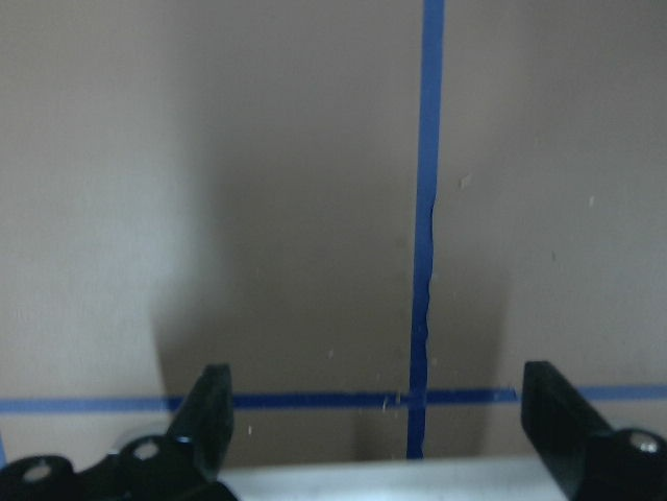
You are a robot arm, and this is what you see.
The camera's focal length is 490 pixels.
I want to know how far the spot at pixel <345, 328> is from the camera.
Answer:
265 millimetres
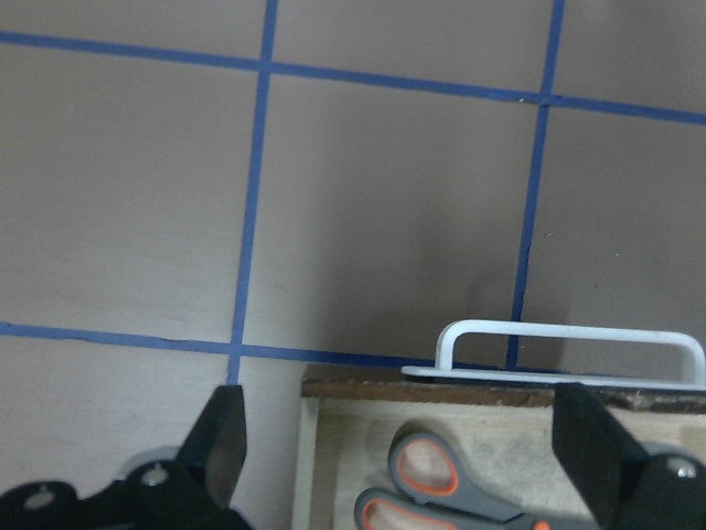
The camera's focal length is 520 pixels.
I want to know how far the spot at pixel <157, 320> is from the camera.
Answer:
438 millimetres
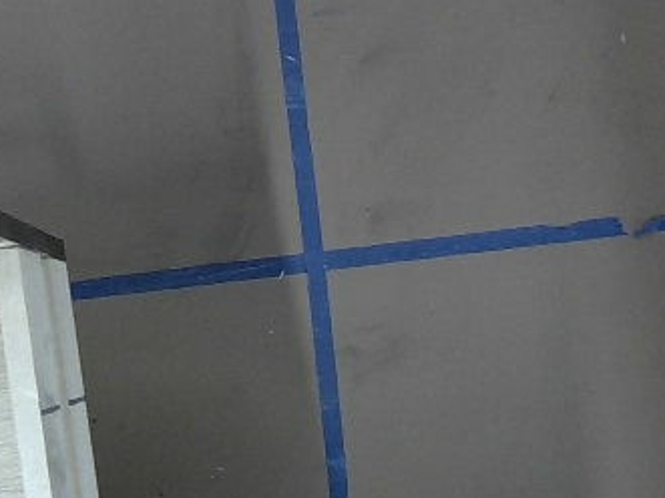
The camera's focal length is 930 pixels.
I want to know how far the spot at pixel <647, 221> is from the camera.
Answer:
474 millimetres
